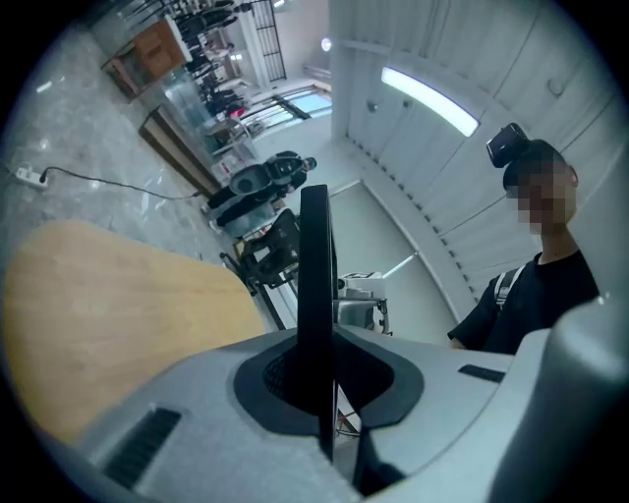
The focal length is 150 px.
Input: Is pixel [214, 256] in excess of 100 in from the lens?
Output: No.
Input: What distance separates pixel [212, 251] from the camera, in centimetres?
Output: Approximately 139 cm.
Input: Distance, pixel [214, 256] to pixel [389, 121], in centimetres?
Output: Roughly 286 cm.
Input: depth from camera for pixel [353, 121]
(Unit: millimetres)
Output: The camera is 2192 mm from pixel [353, 121].
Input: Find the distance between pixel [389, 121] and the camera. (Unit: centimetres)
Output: Roughly 159 cm from the viewpoint.
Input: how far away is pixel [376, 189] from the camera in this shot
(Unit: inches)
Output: Close to 94 in.
